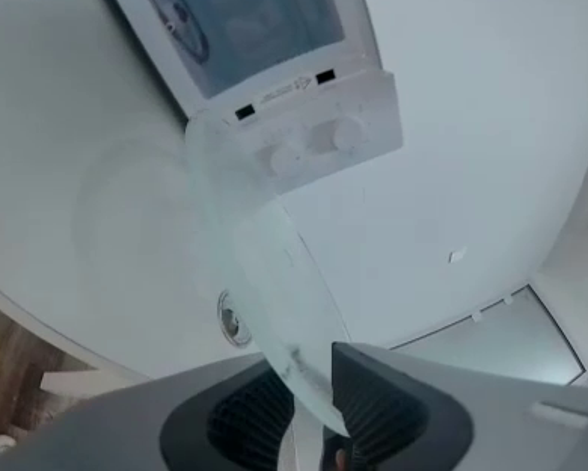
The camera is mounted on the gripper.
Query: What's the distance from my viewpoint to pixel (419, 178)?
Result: 70.4 cm
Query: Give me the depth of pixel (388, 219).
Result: 81.1 cm
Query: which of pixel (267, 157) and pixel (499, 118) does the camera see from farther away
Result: Pixel (499, 118)
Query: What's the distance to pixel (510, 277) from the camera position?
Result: 125.7 cm
